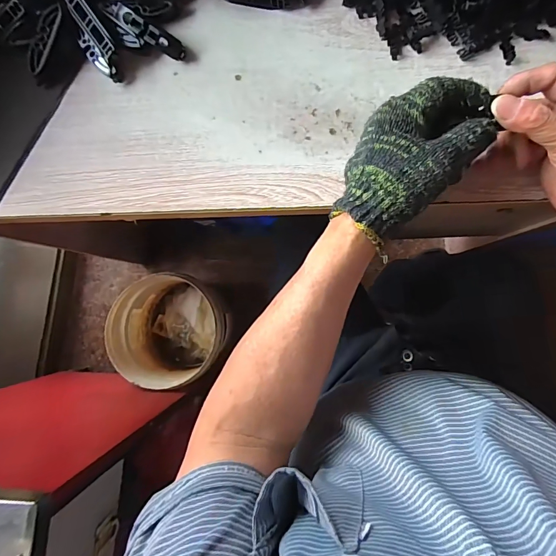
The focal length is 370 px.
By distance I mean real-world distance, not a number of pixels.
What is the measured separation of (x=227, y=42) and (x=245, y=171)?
0.142 meters

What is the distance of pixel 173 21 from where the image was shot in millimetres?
370

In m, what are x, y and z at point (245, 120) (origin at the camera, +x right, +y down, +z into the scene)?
(-0.032, -0.161, 0.362)

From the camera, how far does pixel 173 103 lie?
368mm

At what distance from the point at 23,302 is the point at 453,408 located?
139.1 cm

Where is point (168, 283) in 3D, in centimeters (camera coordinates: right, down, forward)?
(-26.4, 0.6, 93.4)

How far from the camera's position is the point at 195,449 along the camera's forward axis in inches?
12.98

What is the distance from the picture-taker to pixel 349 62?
1.154ft

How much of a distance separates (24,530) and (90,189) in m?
0.344

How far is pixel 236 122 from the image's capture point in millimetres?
362

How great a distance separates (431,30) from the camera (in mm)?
340

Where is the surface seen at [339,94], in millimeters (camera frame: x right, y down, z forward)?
(63, -188, 352)

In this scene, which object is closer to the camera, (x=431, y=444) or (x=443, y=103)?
(x=443, y=103)

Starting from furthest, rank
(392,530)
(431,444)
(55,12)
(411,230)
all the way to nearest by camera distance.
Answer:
1. (411,230)
2. (55,12)
3. (431,444)
4. (392,530)

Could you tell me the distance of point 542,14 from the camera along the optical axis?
1.059 ft

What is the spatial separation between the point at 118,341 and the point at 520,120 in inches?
35.95

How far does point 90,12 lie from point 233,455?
42.4 centimetres

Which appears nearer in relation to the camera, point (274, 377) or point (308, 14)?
point (274, 377)

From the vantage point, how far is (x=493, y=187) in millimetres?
331

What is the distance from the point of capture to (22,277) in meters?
1.275

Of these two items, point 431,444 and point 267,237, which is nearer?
point 431,444

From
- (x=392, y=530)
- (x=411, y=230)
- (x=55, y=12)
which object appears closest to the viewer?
(x=392, y=530)

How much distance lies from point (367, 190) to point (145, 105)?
254 mm
